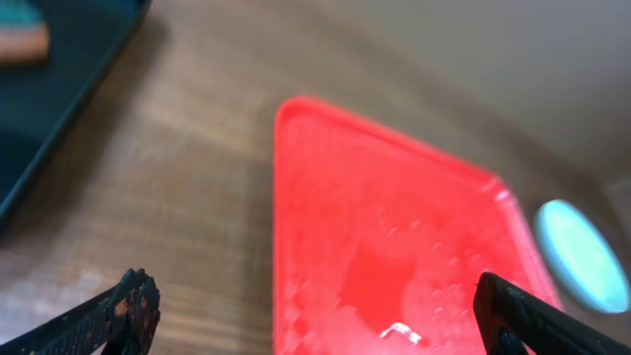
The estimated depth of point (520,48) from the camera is 587mm.
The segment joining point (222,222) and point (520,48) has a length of 630mm.
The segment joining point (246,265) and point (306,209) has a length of 75mm.
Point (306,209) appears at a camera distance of 283mm.
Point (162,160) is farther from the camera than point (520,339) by 161mm.
